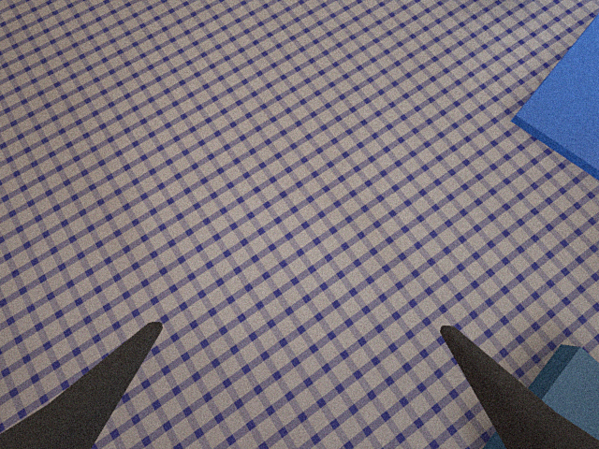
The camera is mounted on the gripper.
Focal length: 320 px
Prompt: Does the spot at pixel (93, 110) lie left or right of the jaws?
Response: Should be left.

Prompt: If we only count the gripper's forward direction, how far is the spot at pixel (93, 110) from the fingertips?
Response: The spot at pixel (93, 110) is 68 millimeters ahead.

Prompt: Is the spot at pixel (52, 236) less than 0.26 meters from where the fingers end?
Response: yes

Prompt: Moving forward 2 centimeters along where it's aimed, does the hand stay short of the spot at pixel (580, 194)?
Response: yes

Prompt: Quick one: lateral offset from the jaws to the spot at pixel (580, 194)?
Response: My estimate is 133 millimeters to the right.

